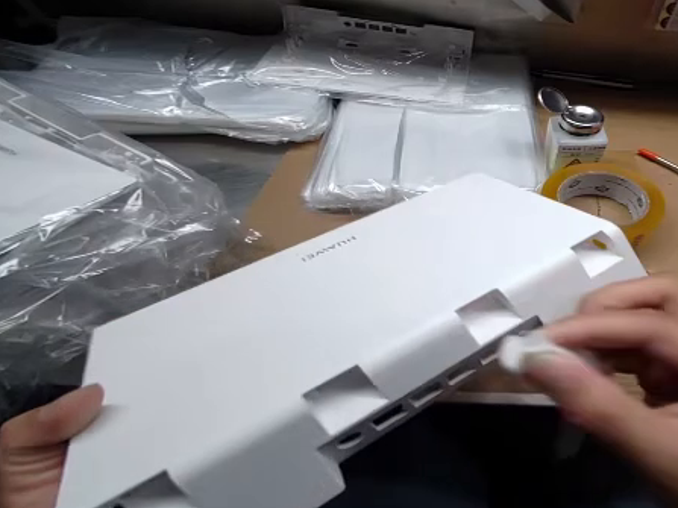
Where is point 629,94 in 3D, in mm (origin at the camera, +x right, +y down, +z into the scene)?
(364, -274, 515)

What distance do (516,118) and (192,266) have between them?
345mm

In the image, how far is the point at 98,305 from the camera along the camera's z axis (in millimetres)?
408

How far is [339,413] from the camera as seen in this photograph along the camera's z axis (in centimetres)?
20.4

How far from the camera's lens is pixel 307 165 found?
1.727ft

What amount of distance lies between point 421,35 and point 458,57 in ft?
0.18

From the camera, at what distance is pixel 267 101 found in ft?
1.72

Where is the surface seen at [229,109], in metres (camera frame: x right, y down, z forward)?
(-0.106, -0.193, 0.530)

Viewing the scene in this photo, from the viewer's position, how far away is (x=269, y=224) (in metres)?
0.49

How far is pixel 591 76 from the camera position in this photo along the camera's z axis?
1.708 feet

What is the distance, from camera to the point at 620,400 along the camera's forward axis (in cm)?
14.5

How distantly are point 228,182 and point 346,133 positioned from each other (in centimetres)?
13.1

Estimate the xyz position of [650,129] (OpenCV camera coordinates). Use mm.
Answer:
(354, -188, 466)

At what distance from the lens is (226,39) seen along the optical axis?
60.0 cm

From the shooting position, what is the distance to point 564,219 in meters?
0.22
